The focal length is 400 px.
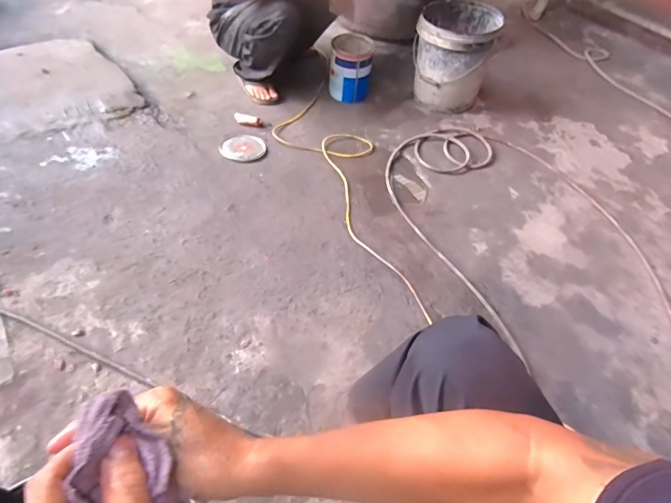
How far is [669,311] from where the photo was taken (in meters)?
1.089

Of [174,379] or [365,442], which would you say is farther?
[174,379]

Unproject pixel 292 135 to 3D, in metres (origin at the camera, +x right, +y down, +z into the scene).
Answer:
(-0.158, -0.425, 1.476)

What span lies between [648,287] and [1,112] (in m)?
2.098

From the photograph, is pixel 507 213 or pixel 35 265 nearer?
pixel 35 265

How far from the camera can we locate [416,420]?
1.114ft

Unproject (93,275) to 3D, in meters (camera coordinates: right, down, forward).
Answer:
(-0.608, 0.059, 1.017)

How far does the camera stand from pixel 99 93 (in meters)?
1.472

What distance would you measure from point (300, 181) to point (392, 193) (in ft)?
0.998

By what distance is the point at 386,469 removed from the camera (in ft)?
1.013

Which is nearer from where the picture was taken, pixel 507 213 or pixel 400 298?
pixel 400 298

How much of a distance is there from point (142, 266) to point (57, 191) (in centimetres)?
40.0

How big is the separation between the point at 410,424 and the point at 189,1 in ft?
7.485

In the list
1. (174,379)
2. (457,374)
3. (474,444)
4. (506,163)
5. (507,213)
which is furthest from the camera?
(506,163)

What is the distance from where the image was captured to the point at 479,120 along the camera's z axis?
62.25 inches

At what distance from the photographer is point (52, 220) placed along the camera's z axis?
3.663 ft

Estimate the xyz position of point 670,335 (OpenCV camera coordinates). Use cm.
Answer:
(87.0, 21.7, 105.0)

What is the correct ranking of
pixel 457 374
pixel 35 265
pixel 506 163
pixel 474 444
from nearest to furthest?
pixel 474 444
pixel 457 374
pixel 35 265
pixel 506 163

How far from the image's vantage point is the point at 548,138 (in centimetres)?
151.7

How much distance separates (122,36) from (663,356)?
2.341 m

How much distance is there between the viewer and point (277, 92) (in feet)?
5.196

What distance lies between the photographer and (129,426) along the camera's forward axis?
0.280 metres

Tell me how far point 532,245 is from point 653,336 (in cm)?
37.3
